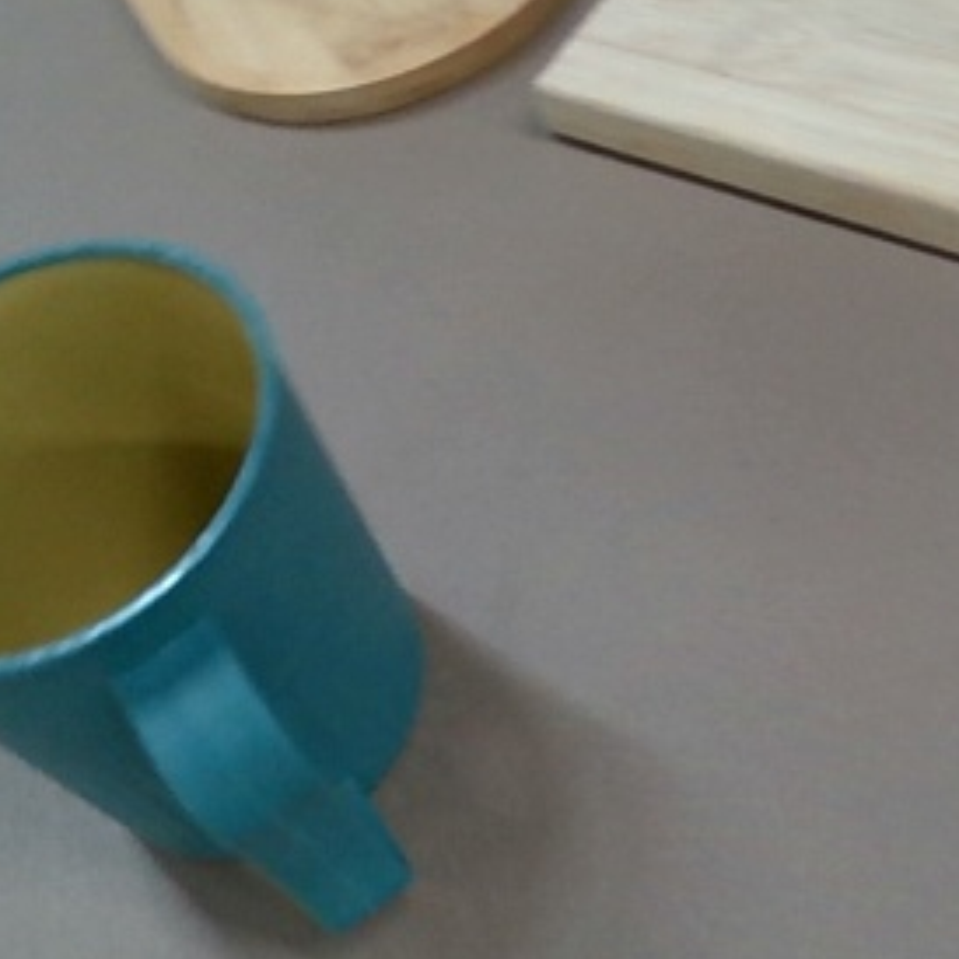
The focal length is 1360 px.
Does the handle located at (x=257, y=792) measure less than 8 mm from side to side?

nope

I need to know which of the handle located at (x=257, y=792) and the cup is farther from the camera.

the cup

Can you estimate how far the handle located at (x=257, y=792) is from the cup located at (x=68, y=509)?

roughly 97 mm

